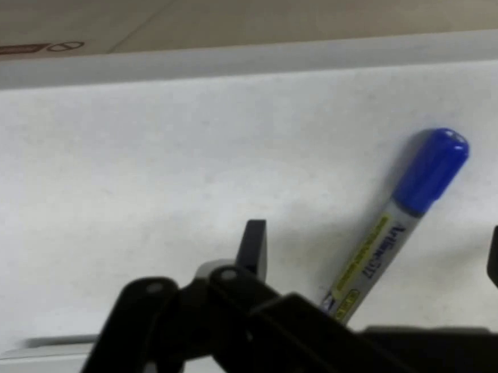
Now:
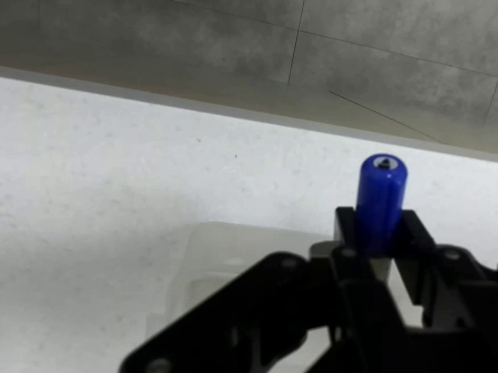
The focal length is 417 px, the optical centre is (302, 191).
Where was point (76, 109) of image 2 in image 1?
[413, 92]
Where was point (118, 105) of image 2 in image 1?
[468, 73]
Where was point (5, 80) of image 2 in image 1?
[327, 75]
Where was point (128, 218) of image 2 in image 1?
[467, 209]
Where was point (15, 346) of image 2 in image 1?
hidden
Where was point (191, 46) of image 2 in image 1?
out of view
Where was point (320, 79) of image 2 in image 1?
out of view
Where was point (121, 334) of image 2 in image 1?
[447, 322]
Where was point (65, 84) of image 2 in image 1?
[386, 58]
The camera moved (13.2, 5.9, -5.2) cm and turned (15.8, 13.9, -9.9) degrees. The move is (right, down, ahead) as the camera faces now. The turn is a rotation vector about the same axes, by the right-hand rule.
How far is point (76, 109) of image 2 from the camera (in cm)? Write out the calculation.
Same point in image 1: (413, 92)
Lens distortion: small
With the camera's turn undone = (413, 92) rotated by (-15.8, -13.9, 9.9) degrees = (313, 221)
Shift in x = 313 - 76 = 237 px
Pixels from centre = 313 - 302 = 11 px
Depth = (focal length · move right - pixels from centre · move ahead) / shift = (417 · 13.2 - 11 · (-5.2)) / 237 = (5504.4 - (-57.2)) / 237 = 5561.6 / 237 = 23.5 cm
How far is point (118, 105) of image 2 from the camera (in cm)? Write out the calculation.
Same point in image 1: (468, 73)
Lens distortion: small
With the camera's turn undone = (468, 73) rotated by (-15.8, -13.9, 9.9) degrees = (362, 214)
Shift in x = 362 - 118 = 244 px
Pixels from centre = 362 - 302 = 60 px
Depth = (focal length · move right - pixels from centre · move ahead) / shift = (417 · 13.2 - 60 · (-5.2)) / 244 = (5504.4 - (-312)) / 244 = 5816.4 / 244 = 23.8 cm
